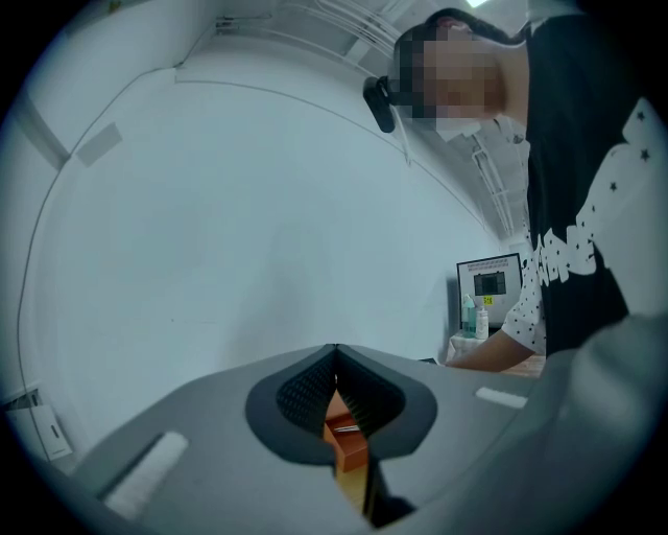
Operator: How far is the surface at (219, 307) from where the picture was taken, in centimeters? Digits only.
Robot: 39.3
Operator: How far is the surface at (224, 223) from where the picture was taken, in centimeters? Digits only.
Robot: 43.1
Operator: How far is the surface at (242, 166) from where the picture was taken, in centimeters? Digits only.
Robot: 47.6
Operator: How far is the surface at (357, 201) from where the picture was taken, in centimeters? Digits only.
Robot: 71.1
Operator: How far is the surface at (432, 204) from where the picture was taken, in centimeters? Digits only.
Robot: 113.8
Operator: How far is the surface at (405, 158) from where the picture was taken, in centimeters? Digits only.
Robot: 106.4
